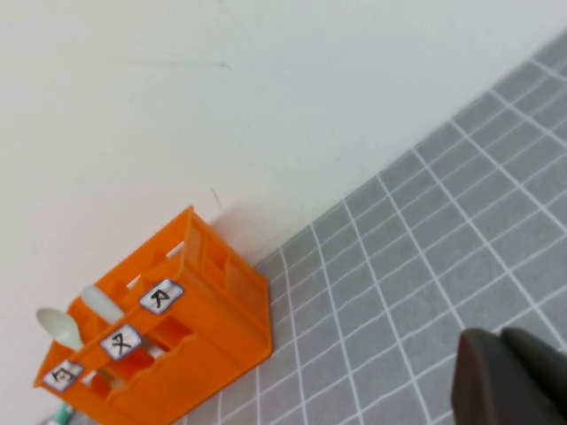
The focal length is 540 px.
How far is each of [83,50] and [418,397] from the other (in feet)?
1.50

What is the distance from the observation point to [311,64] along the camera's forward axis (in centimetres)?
58.6

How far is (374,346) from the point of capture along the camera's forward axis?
461mm

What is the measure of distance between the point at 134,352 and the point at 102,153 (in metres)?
0.23

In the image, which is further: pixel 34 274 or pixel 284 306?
pixel 34 274

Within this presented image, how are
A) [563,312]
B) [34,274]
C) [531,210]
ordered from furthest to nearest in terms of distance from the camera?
1. [34,274]
2. [531,210]
3. [563,312]

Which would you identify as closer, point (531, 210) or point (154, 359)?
point (531, 210)

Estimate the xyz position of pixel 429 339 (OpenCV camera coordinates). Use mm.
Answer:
(117, 92, 428)

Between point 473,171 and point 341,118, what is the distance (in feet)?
0.53

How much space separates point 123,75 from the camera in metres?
0.57

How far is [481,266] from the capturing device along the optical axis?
44.5cm

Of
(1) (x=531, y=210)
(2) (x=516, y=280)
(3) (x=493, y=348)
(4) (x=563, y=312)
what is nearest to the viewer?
(3) (x=493, y=348)

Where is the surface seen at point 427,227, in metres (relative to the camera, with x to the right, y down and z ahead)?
(0.142, 0.003, 0.524)

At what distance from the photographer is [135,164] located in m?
0.62

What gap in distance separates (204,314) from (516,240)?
0.925 ft

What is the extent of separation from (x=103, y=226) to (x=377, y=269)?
1.109ft

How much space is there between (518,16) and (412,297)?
340 mm

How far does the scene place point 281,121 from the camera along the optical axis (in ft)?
2.01

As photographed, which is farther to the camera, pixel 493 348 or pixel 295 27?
pixel 295 27

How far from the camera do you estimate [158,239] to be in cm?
61.2

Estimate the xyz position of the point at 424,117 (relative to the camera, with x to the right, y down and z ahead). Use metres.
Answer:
(0.167, -0.125, 0.629)

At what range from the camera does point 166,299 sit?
0.49 metres

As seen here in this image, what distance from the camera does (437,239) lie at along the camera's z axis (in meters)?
0.50
